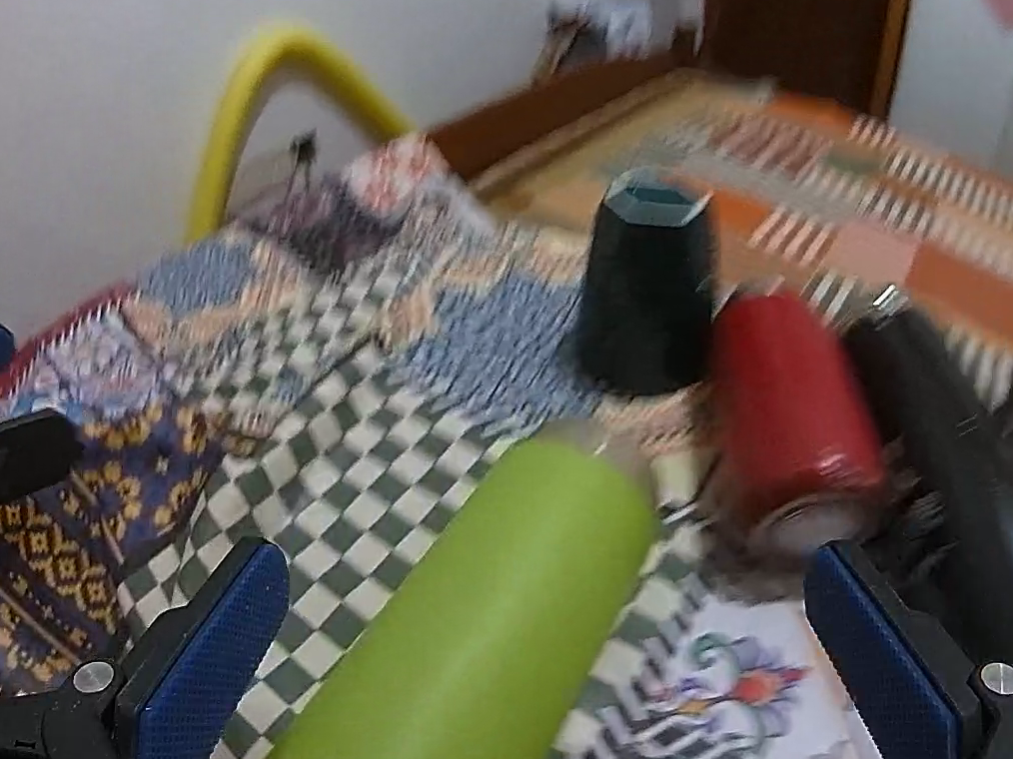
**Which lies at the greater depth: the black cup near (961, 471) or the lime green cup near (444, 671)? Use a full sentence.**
Between the black cup near (961, 471) and the lime green cup near (444, 671), the more distant from the lens is the black cup.

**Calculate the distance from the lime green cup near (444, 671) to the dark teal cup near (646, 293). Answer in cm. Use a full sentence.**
The lime green cup near (444, 671) and the dark teal cup near (646, 293) sit about 18.7 cm from each other.

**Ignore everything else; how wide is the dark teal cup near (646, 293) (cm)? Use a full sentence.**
From the image, the width of the dark teal cup near (646, 293) is estimated at 6.0 cm.

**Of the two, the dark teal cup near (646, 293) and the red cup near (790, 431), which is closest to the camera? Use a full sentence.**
Looking at the dark teal cup near (646, 293) and the red cup near (790, 431), the camera sits closer to the red cup.

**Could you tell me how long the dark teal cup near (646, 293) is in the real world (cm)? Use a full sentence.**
The longest side of the dark teal cup near (646, 293) is approximately 10.0 cm.

